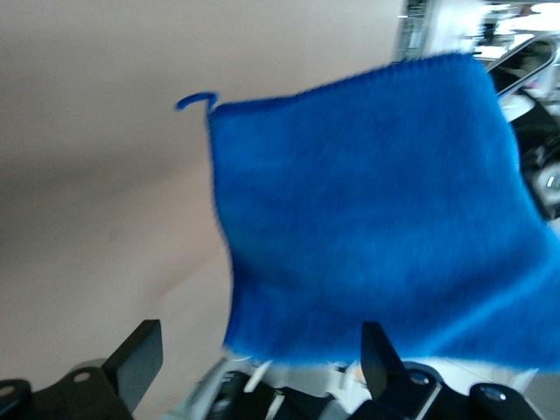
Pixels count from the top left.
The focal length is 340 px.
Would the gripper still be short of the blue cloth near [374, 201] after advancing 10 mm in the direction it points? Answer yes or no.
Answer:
Yes
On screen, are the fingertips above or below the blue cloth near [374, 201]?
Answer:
Below
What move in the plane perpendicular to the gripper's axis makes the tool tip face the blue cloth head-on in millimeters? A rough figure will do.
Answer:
right 60, then up 67
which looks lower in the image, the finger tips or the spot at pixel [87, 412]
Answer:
The spot at pixel [87, 412]
